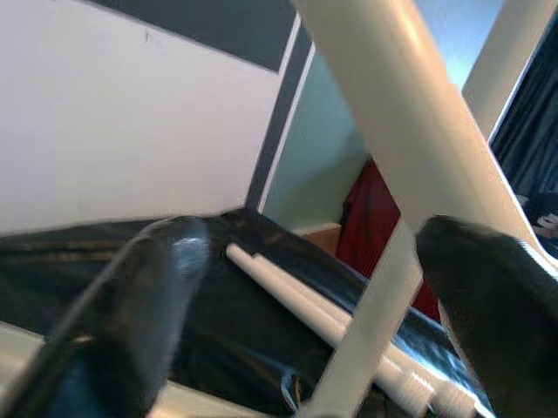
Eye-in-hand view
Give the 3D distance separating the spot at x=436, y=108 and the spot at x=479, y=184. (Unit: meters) approximately 0.028 m
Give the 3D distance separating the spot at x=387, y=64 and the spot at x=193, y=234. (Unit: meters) approximately 0.084 m
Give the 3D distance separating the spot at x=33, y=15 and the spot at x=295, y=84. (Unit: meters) approximately 0.526 m
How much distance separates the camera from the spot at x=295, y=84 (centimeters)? approximately 82.0 cm
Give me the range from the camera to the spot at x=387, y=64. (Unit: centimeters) approximately 11.8 cm
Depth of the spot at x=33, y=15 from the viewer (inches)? approximately 15.9 in
